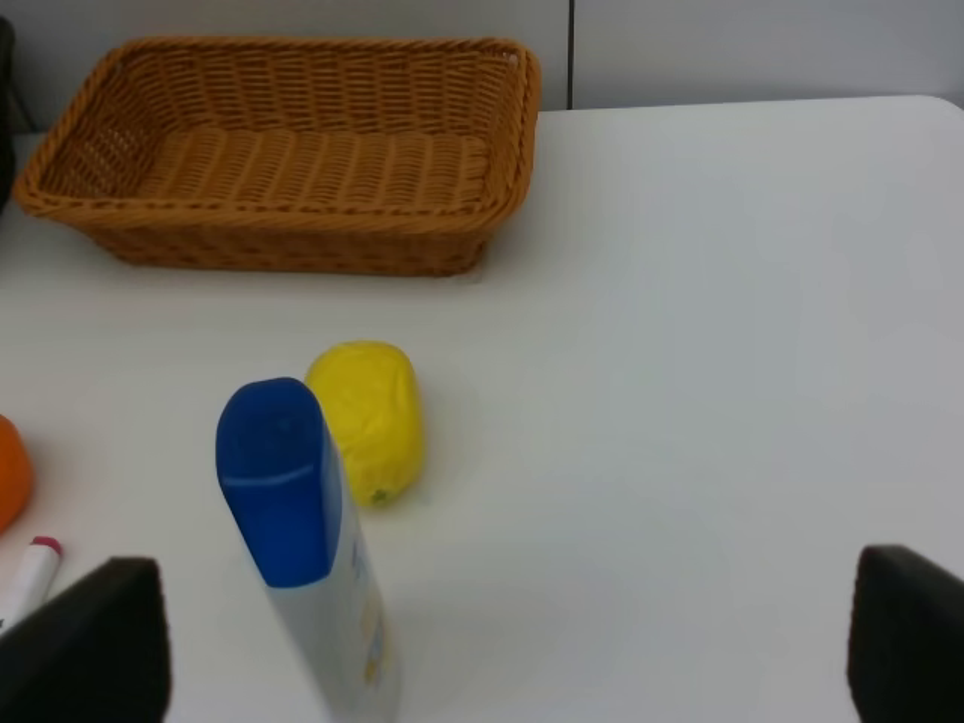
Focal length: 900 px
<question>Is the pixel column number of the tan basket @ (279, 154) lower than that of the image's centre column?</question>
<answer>yes</answer>
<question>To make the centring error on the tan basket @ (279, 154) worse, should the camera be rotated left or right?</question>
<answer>right</answer>
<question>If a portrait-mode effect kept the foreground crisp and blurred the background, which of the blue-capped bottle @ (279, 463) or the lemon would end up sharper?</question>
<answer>the blue-capped bottle</answer>
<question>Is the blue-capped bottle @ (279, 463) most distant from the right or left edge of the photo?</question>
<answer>right</answer>
